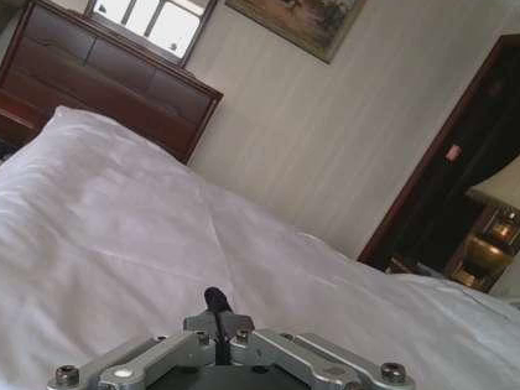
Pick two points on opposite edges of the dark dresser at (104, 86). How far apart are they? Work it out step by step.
Real size: about 114.9 cm
Endpoints: (12, 38), (200, 137)
Apparent size = sqrt((200 - 12)^2 + (137 - 38)^2) = 212 px
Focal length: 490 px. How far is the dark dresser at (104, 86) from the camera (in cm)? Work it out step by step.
Depth = focal length * real size / apparent size = 490 * 114.9 / 212 = 265.6 cm
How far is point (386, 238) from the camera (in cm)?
354.1
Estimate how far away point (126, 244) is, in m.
0.595
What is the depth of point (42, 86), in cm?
267.5
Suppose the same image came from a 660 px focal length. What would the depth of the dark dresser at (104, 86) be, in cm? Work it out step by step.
Depth = focal length * real size / apparent size = 660 * 114.9 / 212 = 357.7 cm
